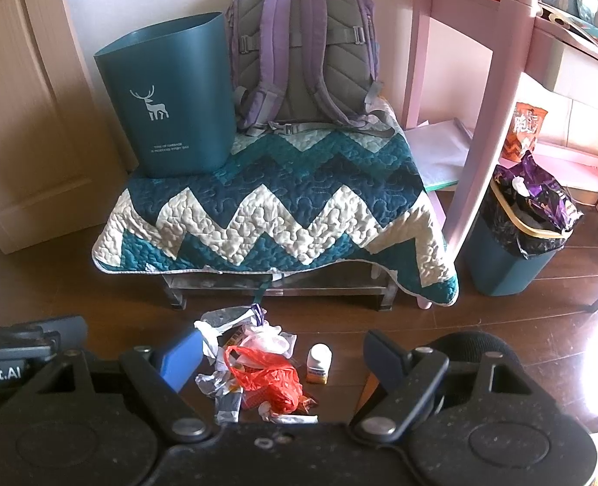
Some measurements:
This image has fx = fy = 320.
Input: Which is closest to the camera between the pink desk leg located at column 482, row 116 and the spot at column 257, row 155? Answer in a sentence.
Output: That would be the pink desk leg located at column 482, row 116.
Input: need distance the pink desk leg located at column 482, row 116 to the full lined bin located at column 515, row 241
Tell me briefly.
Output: approx 34.8 cm
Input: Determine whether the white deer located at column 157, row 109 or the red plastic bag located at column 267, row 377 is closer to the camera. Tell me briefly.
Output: Should be the white deer.
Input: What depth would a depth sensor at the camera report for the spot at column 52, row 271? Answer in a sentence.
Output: I'd say 92.6 cm.
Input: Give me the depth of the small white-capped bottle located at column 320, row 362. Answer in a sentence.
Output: The camera is 60.4 cm from the small white-capped bottle located at column 320, row 362.
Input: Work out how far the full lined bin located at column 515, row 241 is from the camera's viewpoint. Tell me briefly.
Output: Roughly 61.9 cm.
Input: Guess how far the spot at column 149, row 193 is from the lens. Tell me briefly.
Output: Approximately 55.8 cm.
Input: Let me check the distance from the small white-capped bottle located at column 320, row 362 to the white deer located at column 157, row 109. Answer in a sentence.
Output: The distance is about 55.4 cm.
